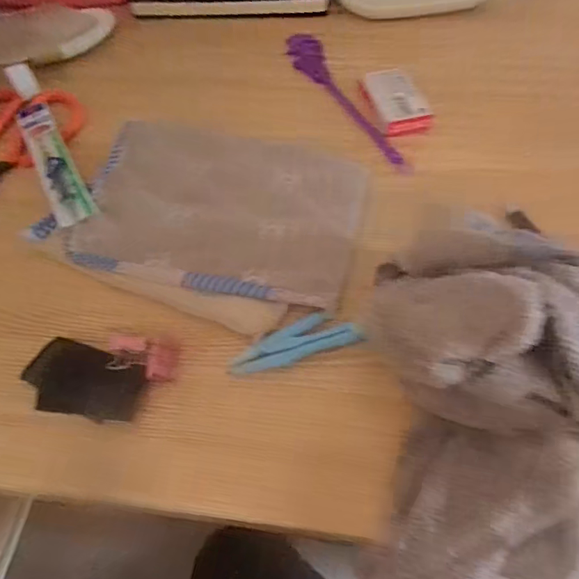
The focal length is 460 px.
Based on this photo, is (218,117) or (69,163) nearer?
(69,163)

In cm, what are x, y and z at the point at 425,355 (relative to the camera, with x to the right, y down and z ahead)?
(5.3, 2.5, 17.7)

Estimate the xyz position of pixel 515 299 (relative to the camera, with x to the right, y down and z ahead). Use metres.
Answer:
(0.086, 0.004, 0.174)

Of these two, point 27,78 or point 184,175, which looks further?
point 27,78

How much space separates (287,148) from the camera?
33.0 cm

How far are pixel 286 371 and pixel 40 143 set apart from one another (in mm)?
269

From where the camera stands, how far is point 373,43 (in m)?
0.44

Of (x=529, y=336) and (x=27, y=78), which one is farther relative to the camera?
(x=27, y=78)

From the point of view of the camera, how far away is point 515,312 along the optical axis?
0.566 feet

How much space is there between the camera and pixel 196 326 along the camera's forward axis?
267 millimetres

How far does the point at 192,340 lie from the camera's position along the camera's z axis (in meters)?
0.26

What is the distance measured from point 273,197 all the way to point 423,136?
0.14m

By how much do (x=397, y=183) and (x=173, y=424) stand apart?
0.22 m

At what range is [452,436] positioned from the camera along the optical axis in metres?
0.22

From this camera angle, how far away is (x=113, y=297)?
0.28 m

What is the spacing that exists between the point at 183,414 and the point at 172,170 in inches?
6.97

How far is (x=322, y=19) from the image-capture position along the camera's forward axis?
1.523 feet

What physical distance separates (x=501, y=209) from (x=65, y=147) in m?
0.32

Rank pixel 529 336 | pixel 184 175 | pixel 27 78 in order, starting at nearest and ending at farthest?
pixel 529 336
pixel 184 175
pixel 27 78

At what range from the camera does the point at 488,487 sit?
0.20 meters

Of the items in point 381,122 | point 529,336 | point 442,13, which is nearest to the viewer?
point 529,336

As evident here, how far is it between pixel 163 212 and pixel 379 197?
0.486 feet

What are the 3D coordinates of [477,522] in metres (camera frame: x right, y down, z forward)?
(0.080, 0.099, 0.194)
